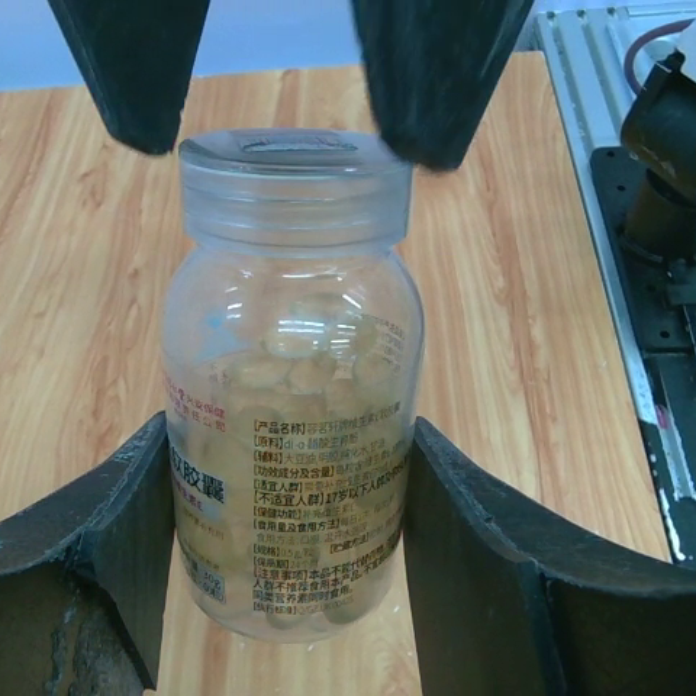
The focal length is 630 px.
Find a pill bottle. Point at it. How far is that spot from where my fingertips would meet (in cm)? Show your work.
Where the fingertips would meet: at (293, 427), depth ≈ 14.9 cm
Pill bottle: at (295, 325), depth ≈ 9.8 cm
Ahead = object depth - fingertip depth = 9.8 - 14.9 = -5.1 cm
Right of the fingertips ≈ 0.1 cm
Down from the fingertips ≈ -2.2 cm
Distance = sqrt(ahead^2 + right^2 + down^2) = sqrt((-5.1)^2 + 0.1^2 + (-2.2)^2) = 5.6 cm
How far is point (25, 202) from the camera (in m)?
0.585
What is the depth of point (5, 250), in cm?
55.6
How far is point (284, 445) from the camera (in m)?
0.104
